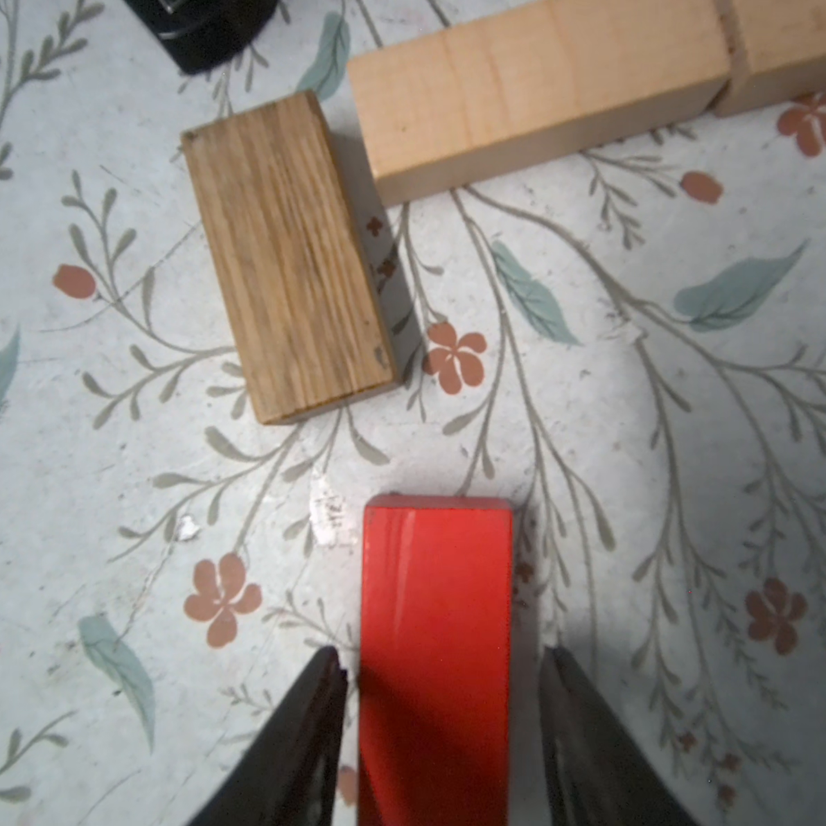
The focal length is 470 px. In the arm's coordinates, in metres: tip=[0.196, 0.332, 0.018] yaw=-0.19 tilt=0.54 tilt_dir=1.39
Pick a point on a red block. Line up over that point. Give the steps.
Red block: pixel (434, 612)
Going straight down, the gripper lands at: (447, 673)
Gap right in the picture ≈ -0.003 m
Gap up in the picture ≈ 0.015 m
Picture right, in the arm's axes = (cos(yaw), sin(yaw)) = (cos(-0.19), sin(-0.19)) = (0.982, -0.189)
Picture up, in the arm's axes = (-sin(yaw), cos(yaw)) = (0.189, 0.982)
Move = gap right × picture right + gap up × picture up = -0.003 × (0.982, -0.189) + 0.015 × (0.189, 0.982) = (0.000, 0.015) m
New position = tip + move = (0.196, 0.332) + (0.000, 0.015) = (0.196, 0.347) m
Length of the move = √(0.000² + 0.015²) = 0.015 m
Already lined up (within 0.02 m)? 0.015 < 0.02, so yes
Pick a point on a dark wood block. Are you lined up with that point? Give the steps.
Dark wood block: pixel (290, 259)
Going straight down, the gripper lands at: (447, 673)
Gap right in the picture ≈ -0.033 m
Gap up in the picture ≈ 0.079 m
Picture right, in the arm's axes = (cos(yaw), sin(yaw)) = (cos(-0.19), sin(-0.19)) = (0.982, -0.189)
Picture up, in the arm's axes = (-sin(yaw), cos(yaw)) = (0.189, 0.982)
Move = gap right × picture right + gap up × picture up = -0.033 × (0.982, -0.189) + 0.079 × (0.189, 0.982) = (-0.017, 0.084) m
New position = tip + move = (0.196, 0.332) + (-0.017, 0.084) = (0.179, 0.416) m
Length of the move = √((-0.017)² + 0.084²) = 0.086 m
Lined up (within 0.02 m)? 0.086 ≥ 0.02, so no
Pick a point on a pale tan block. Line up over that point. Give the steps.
Pale tan block: pixel (533, 93)
Going straight down, the gripper lands at: (447, 673)
Gap right in the picture ≈ 0.017 m
Gap up in the picture ≈ 0.111 m
Picture right, in the arm's axes = (cos(yaw), sin(yaw)) = (cos(-0.19), sin(-0.19)) = (0.982, -0.189)
Picture up, in the arm's axes = (-sin(yaw), cos(yaw)) = (0.189, 0.982)
Move = gap right × picture right + gap up × picture up = 0.017 × (0.982, -0.189) + 0.111 × (0.189, 0.982) = (0.038, 0.106) m
New position = tip + move = (0.196, 0.332) + (0.038, 0.106) = (0.234, 0.438) m
Length of the move = √(0.038² + 0.106²) = 0.113 m
Already lined up (within 0.02 m)? 0.113 ≥ 0.02, so no
